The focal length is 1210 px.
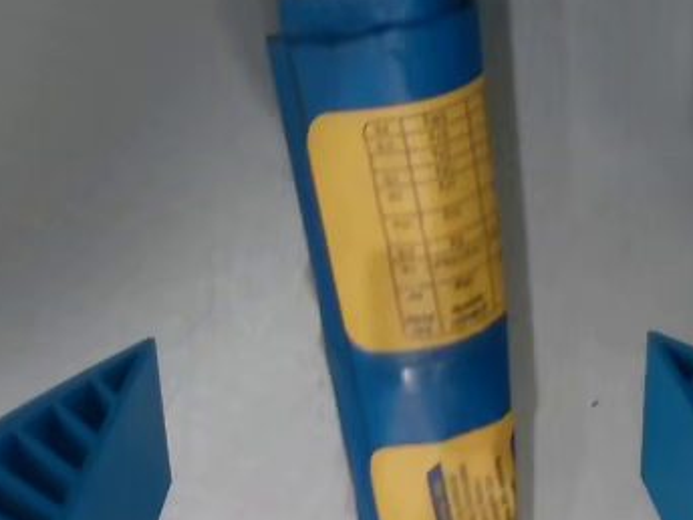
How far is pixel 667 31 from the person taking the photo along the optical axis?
246 millimetres

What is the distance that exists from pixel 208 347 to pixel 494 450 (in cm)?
6.8

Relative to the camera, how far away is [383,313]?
9.42 inches

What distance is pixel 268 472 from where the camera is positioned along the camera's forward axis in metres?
0.284

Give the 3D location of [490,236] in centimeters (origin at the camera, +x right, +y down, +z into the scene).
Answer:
(2.8, -0.5, 23.9)

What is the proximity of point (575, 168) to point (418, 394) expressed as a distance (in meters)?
0.059

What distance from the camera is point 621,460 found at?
0.923 ft

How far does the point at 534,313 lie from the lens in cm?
26.8

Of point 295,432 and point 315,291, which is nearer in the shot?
point 315,291

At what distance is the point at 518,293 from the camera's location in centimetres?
26.7

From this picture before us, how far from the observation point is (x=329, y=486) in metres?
0.286

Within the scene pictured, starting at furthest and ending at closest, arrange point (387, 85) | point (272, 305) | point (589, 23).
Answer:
1. point (272, 305)
2. point (589, 23)
3. point (387, 85)

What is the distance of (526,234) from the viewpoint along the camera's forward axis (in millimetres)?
262

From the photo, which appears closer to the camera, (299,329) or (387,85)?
(387,85)

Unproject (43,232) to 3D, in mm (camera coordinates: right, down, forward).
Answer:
(-64, -6, 264)

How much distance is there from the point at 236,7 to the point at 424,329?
0.241 ft

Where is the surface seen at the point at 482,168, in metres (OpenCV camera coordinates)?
(0.026, -0.018, 0.233)

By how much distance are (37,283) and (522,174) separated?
0.107m

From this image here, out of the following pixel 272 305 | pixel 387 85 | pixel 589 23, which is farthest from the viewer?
pixel 272 305

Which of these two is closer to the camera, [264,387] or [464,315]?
[464,315]

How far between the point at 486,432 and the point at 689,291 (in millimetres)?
57

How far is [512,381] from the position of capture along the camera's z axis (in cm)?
27.5

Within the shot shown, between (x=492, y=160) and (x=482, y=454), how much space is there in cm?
6.2
